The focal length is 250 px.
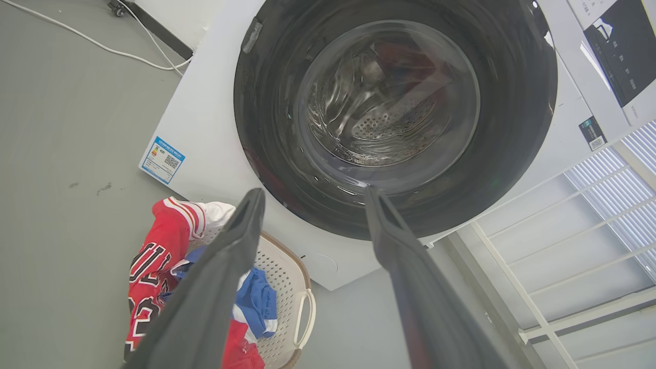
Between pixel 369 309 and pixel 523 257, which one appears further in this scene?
pixel 523 257

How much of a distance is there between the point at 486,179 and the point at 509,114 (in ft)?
0.38

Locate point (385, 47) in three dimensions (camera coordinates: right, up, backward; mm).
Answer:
(94, 206, -395)

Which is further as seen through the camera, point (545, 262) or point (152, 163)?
point (545, 262)

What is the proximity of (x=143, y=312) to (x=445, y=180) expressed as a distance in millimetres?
508

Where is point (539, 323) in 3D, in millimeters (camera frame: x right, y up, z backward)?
(1357, -926, -1516)

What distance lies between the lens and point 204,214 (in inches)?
18.93

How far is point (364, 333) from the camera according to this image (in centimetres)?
77.8

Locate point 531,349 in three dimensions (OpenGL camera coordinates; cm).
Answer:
(131.7, -110.2, -152.6)

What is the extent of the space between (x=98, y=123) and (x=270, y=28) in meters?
0.55

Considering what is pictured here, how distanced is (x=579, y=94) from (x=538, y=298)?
177.2cm

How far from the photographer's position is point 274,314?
0.53 m

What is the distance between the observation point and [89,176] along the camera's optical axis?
521 mm

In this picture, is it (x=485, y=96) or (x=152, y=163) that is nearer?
(x=485, y=96)

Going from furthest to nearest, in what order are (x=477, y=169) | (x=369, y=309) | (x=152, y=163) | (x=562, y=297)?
(x=562, y=297) > (x=369, y=309) > (x=152, y=163) > (x=477, y=169)

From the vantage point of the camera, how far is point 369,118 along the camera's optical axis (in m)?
0.48

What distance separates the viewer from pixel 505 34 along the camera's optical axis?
12.44 inches

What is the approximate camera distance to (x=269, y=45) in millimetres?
366

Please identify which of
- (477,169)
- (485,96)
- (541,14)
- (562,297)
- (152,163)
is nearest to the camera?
(541,14)

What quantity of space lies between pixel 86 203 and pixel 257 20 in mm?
491

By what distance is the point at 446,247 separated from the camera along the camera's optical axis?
68.28 inches

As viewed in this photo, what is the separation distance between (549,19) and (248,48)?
427 millimetres

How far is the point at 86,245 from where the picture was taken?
450 millimetres
